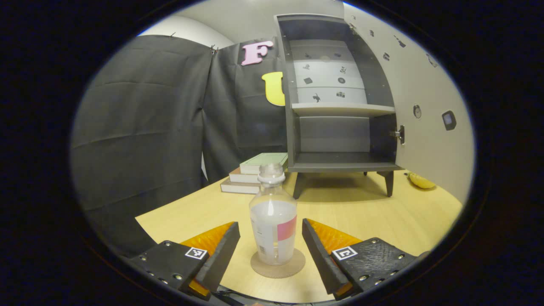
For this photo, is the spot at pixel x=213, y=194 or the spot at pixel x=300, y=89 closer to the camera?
the spot at pixel x=213, y=194
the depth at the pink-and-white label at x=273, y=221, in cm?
12.9 cm
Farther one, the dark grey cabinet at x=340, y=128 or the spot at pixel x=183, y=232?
the dark grey cabinet at x=340, y=128
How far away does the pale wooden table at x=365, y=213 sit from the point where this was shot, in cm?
29.9 cm
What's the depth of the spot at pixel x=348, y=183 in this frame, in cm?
53.3 cm
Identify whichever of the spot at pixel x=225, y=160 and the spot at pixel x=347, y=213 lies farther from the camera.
the spot at pixel x=225, y=160
